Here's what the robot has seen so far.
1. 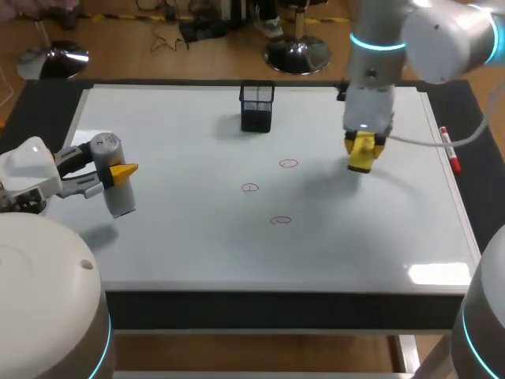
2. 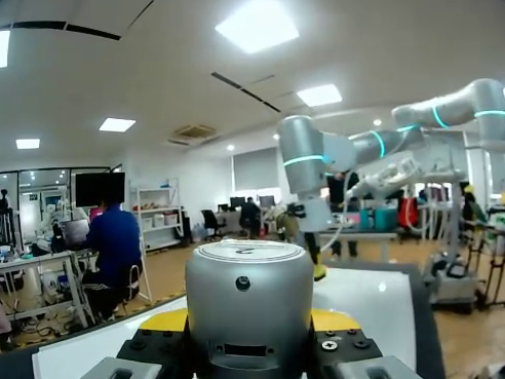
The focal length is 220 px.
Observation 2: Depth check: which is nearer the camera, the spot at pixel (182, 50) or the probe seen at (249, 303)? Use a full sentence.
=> Comparing the spot at pixel (182, 50) and the probe seen at (249, 303), the smaller distance from the camera belongs to the probe seen at (249, 303).
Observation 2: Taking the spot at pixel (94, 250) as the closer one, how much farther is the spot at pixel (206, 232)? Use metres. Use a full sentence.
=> Depth-wise, the spot at pixel (206, 232) exceeds the spot at pixel (94, 250) by 4.42 meters.
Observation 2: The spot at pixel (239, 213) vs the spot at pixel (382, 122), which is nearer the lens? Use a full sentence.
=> Weighing the spot at pixel (239, 213) against the spot at pixel (382, 122) for camera distance, the nearer is the spot at pixel (382, 122).
